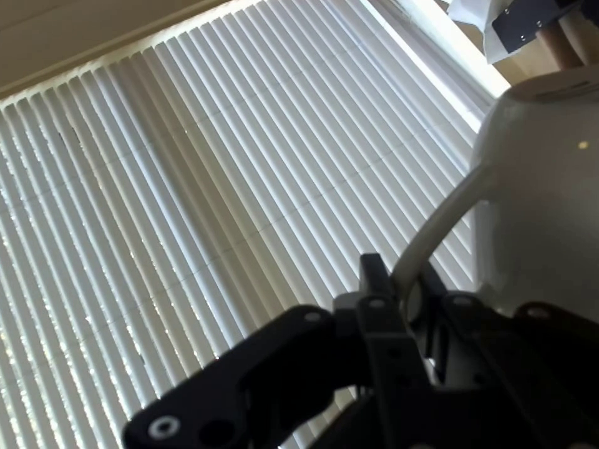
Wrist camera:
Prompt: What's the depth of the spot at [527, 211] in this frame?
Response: 13.8 centimetres from the camera.

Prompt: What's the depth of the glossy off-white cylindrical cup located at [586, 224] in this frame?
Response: 13.0 centimetres from the camera.

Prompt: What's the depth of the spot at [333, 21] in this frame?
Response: 79.3 centimetres from the camera.

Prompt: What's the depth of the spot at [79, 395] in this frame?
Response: 60.3 centimetres from the camera.

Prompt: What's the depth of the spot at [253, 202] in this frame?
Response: 68.1 centimetres from the camera.

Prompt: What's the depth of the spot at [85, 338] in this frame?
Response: 62.6 centimetres from the camera.

